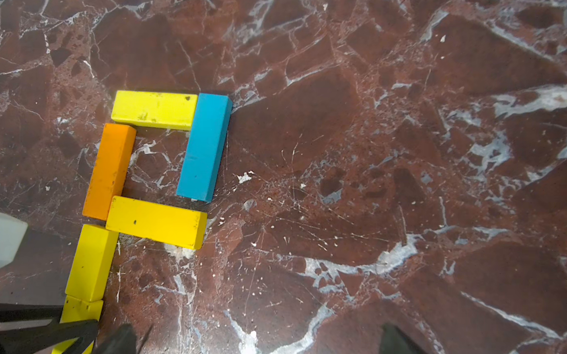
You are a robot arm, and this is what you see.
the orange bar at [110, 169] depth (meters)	0.244
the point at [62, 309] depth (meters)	0.228
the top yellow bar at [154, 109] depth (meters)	0.249
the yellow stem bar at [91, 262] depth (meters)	0.228
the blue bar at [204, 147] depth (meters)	0.235
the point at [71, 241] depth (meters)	0.250
